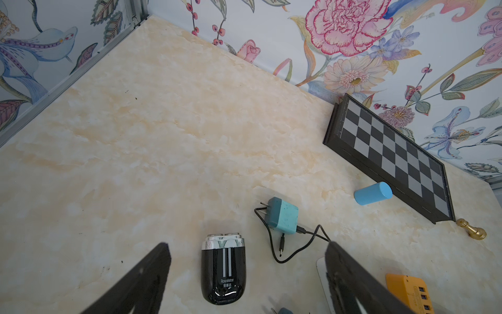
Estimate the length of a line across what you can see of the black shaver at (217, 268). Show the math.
Actual size ≈ 5.3 cm
Edge pixels: (201, 268), (245, 268)
Size in pixels = 245 − 201 = 44 px
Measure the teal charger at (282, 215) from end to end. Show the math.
Actual size ≈ 4.9 cm
Edge pixels: (267, 208), (297, 223)
Size in pixels = √((297 − 267)² + (223 − 208)²) = 34 px
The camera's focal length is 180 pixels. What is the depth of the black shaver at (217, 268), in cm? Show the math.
Depth = focal length × actual size / size in pixels = 180 × 5.3 / 44 = 21.7 cm
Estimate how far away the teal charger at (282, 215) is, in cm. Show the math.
Depth = focal length × actual size / size in pixels = 180 × 4.9 / 34 = 25.9 cm
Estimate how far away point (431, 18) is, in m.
0.33
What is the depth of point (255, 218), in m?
0.28
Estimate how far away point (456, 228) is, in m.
0.43
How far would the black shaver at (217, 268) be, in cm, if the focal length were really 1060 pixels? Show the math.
Depth = focal length × actual size / size in pixels = 1060 × 5.3 / 44 = 127.7 cm
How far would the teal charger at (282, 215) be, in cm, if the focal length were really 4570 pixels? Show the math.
Depth = focal length × actual size / size in pixels = 4570 × 4.9 / 34 = 658.6 cm
